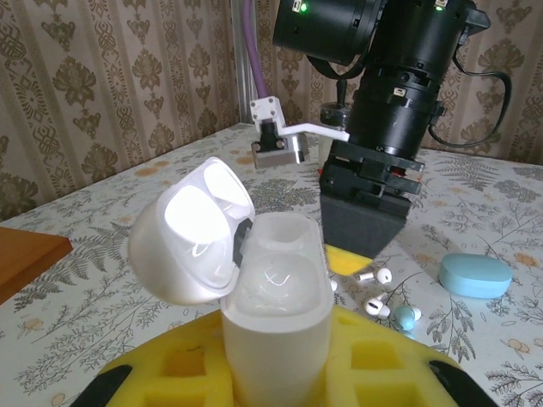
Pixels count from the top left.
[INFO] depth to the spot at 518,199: 46 centimetres
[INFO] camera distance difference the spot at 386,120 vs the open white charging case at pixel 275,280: 16 centimetres
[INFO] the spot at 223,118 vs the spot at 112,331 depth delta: 55 centimetres
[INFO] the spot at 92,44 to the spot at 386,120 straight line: 51 centimetres
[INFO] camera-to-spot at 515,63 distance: 57 centimetres
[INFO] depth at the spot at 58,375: 25 centimetres
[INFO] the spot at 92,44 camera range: 53 centimetres
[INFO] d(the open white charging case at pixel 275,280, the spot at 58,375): 27 centimetres
